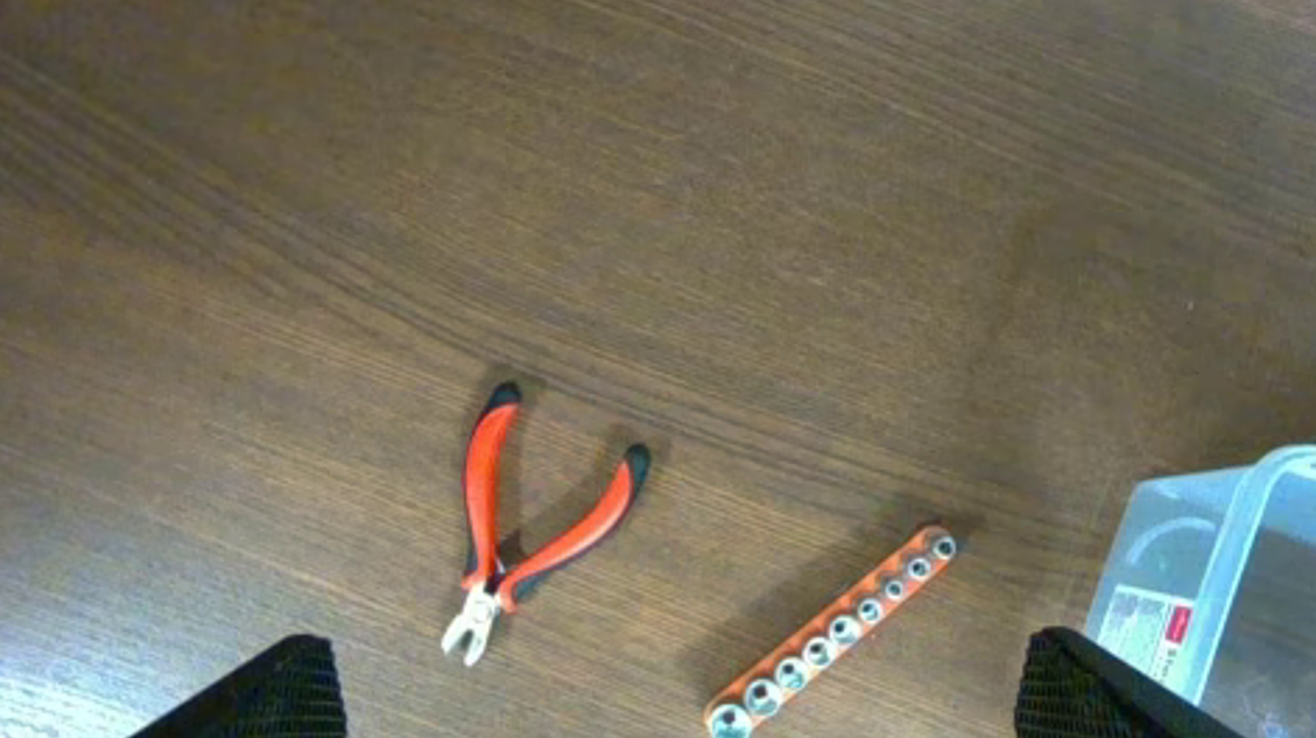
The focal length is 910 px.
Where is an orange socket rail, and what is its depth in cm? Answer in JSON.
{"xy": [856, 613], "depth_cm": 36.2}
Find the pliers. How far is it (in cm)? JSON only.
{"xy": [495, 585], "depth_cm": 36.0}
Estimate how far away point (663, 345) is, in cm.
38.1
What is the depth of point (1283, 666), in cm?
36.6
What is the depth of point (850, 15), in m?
0.403
